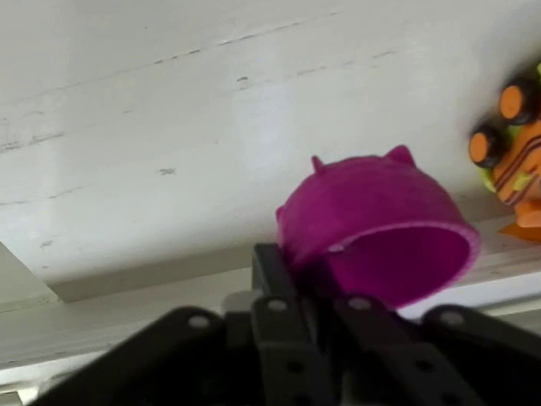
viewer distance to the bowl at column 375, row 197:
15.6 centimetres
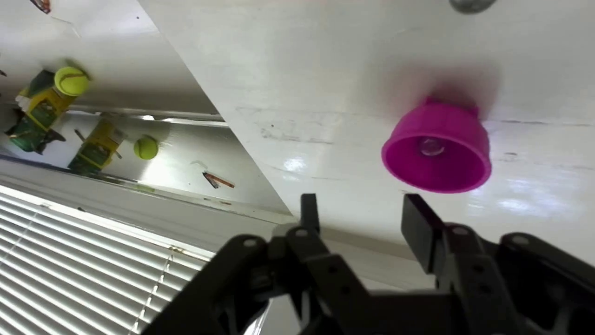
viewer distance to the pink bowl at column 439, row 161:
22.6 centimetres
